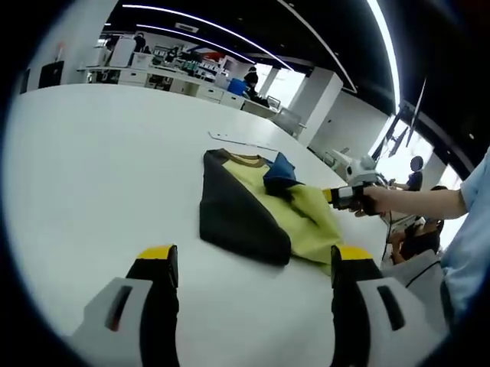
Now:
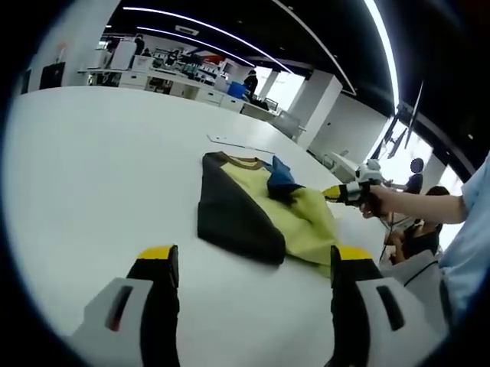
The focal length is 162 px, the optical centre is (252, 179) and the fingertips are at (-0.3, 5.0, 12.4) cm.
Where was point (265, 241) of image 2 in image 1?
[269, 241]
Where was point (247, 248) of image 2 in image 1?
[250, 248]
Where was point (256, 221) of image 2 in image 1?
[259, 220]
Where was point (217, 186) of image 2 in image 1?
[219, 185]
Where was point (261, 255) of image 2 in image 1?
[265, 256]
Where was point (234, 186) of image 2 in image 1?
[237, 184]
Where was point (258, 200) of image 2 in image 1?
[261, 199]
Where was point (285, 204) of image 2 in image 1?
[286, 202]
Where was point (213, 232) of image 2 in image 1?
[216, 233]
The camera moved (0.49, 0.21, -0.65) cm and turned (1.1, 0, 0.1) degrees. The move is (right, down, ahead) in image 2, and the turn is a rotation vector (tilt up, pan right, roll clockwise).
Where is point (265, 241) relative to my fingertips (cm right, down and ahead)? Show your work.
In image 1: (269, 241)
Lens distortion: small
Corrected for the turn = (269, 241) rotated by (-1.1, 0, -0.1) degrees = (269, 245)
Parallax in x = 269 - 265 = 4 px, too small to triangulate
Depth by eye ≈ 21.1 cm
Right of the camera ≈ 1.8 cm
Down from the camera ≈ 8.5 cm
Offset = (right, down, depth) - fingertips = (1.8, 8.5, 21.1) - (-0.3, 5.0, 12.4) = (2.1, 3.5, 8.7) cm
Is that point where the fingertips would close? no
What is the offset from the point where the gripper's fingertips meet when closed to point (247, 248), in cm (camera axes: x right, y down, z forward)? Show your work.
In image 1: (250, 248)
Lens distortion: small
Corrected for the turn = (250, 248) rotated by (-1.1, 0, -0.1) degrees = (250, 252)
Parallax in y = 252 - 248 = 4 px, too small to triangulate
Depth by eye ≈ 20.3 cm
Right of the camera ≈ -0.7 cm
Down from the camera ≈ 9.2 cm
Offset = (right, down, depth) - fingertips = (-0.7, 9.2, 20.3) - (-0.3, 5.0, 12.4) = (-0.4, 4.2, 7.9) cm
Is that point where the fingertips would close? no
